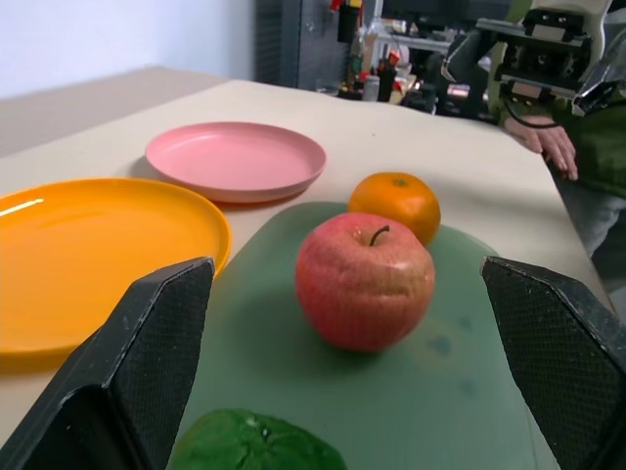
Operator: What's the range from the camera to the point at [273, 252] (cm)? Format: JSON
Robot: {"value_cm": 30.9}
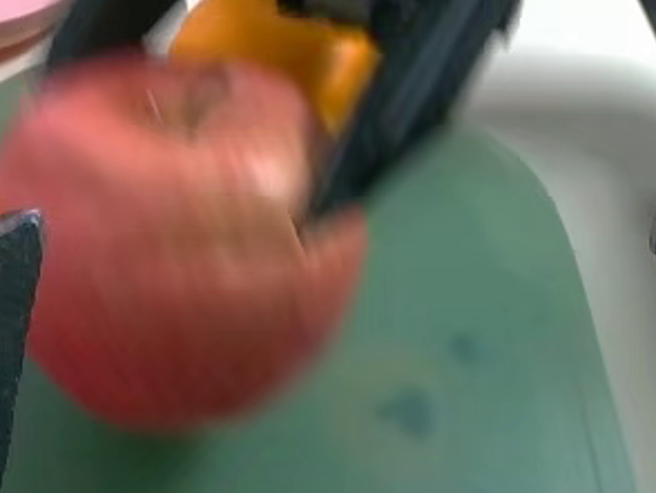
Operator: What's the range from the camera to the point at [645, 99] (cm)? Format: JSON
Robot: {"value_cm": 39.9}
